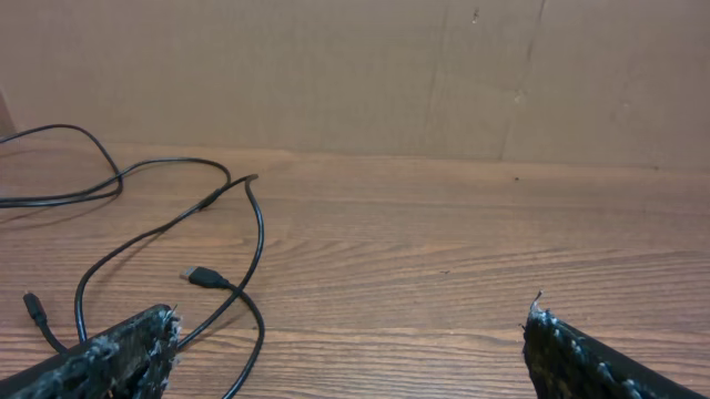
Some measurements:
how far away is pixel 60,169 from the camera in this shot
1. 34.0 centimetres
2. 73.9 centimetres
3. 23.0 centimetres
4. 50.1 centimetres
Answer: 4. 50.1 centimetres
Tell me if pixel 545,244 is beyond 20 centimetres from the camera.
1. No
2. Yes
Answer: 2. Yes
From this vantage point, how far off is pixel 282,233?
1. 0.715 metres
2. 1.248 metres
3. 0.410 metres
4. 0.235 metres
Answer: 3. 0.410 metres
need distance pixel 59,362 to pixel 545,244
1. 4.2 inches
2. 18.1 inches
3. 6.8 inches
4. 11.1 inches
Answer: 2. 18.1 inches
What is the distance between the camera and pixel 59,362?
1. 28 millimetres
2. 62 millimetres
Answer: 2. 62 millimetres
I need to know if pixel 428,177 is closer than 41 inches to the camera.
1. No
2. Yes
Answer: 2. Yes
